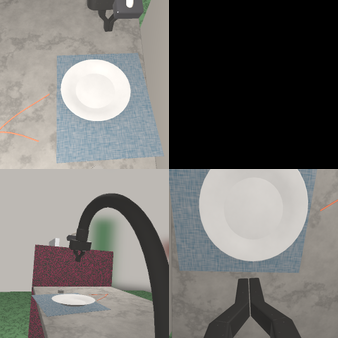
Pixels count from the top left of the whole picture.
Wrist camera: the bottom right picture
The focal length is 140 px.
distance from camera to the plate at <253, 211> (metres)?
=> 0.347 m
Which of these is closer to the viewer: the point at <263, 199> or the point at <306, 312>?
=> the point at <263, 199>
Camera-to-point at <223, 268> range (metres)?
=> 0.394 m
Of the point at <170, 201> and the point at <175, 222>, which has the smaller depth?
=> the point at <175, 222>
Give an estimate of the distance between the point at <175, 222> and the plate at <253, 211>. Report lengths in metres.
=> 0.196 m
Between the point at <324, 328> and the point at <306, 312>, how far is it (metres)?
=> 0.103 m
